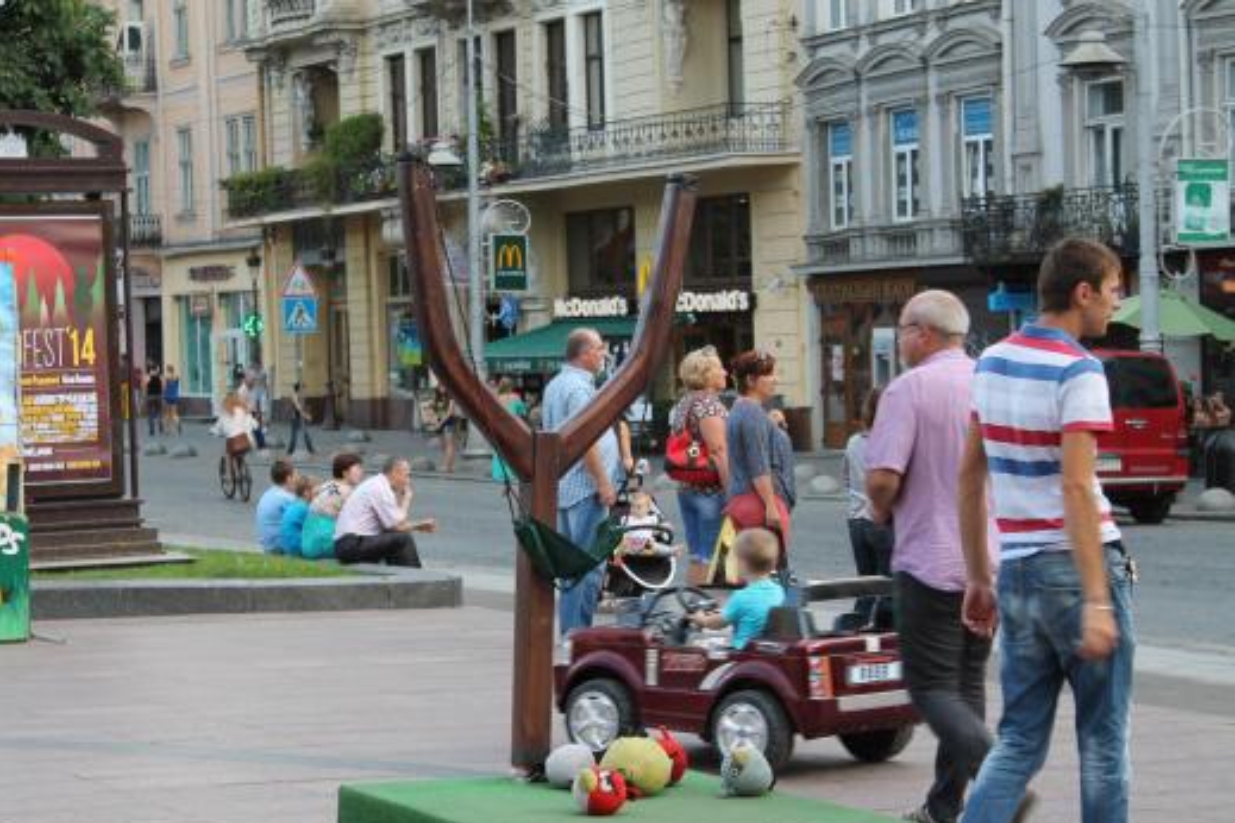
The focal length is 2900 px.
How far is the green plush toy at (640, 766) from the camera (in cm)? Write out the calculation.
Opposite edges: (612, 741), (668, 785)
True size ~ 23.1 cm
Size in the image = sqrt((668 - 612)**2 + (785 - 741)**2) = 71 px
Depth = focal length * true size / size in the image = 2900 * 23.1 / 71 = 943.5 cm
